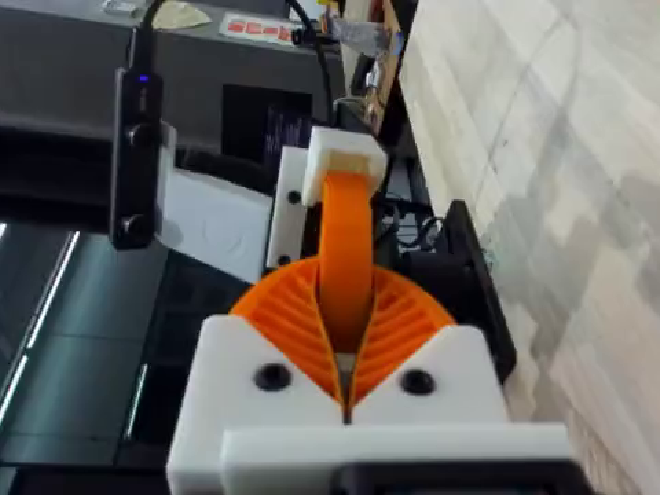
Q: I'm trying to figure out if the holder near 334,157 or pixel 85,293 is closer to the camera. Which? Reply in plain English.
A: Going with the holder near 334,157.
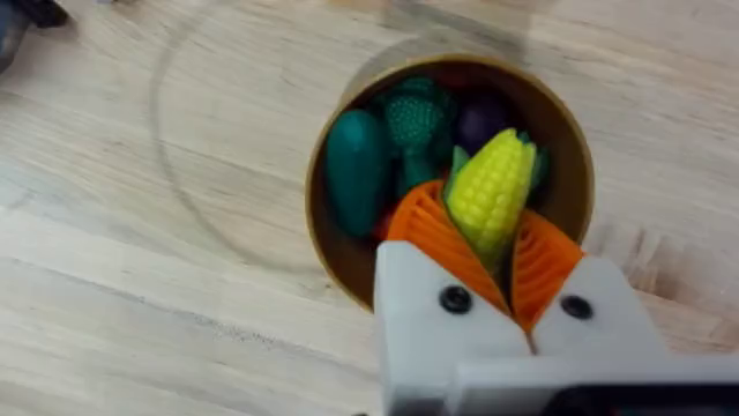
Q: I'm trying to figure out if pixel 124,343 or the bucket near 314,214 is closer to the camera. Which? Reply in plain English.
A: Going with the bucket near 314,214.
